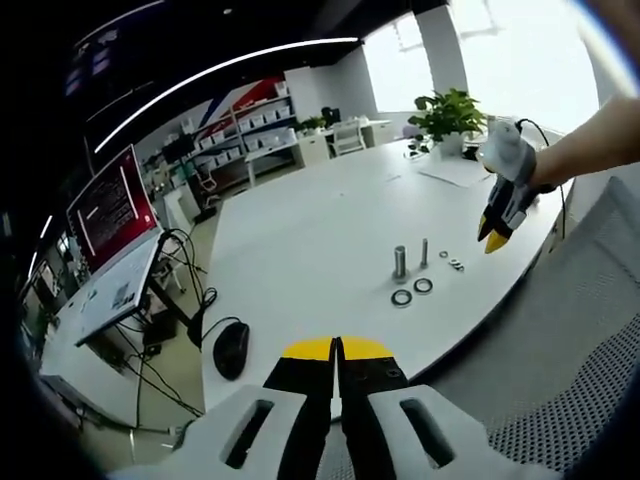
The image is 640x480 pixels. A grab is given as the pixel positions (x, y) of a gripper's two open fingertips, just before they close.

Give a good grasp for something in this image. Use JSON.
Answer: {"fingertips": [[389, 263], [411, 262]]}

